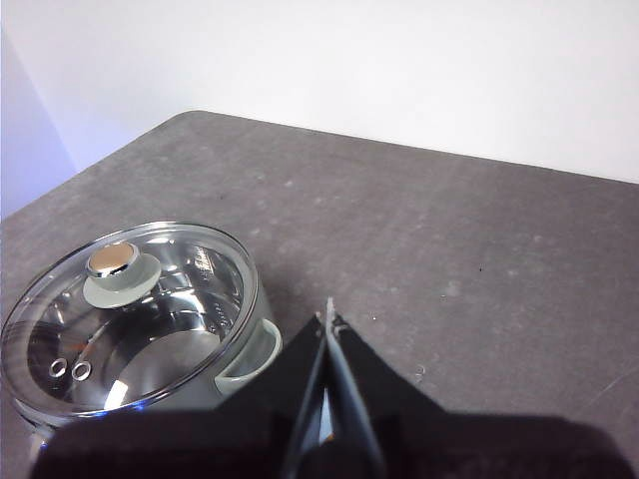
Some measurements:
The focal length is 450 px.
Please report the distance between the lens and the spot at [490, 57].

71.4 centimetres

Guess how far the spot at [107, 400] is from the lens.

49.1 centimetres

Does the spot at [605, 255] appear closer to the camera than the spot at [414, 374] in this picture?

no

which one closer to camera, the spot at [386, 375] or the spot at [45, 56]?

the spot at [386, 375]

The spot at [605, 255] and the spot at [61, 31]: distance?

130.8 centimetres

How far does the spot at [61, 31] lie from the point of view of this shot?

115.1 centimetres

Work out how far the spot at [490, 57] is from the spot at [107, 400].

71.5 centimetres

distance the spot at [386, 375] and the spot at [414, 374]

42.9 centimetres

